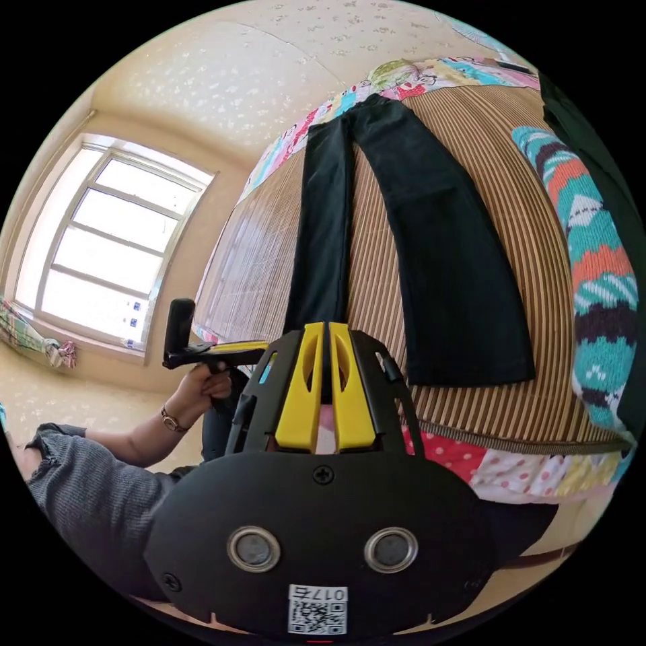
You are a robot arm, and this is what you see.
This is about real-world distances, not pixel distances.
dist the point at (246, 249) to the point at (245, 177) ... 60.9 in
the point at (206, 290) distance from lens ... 36.1 in
deeper of the point at (240, 331) and the point at (254, 184) ... the point at (254, 184)
closer: the point at (246, 249) or the point at (245, 177) ... the point at (246, 249)
camera range to the point at (183, 265) ... 51.0 in
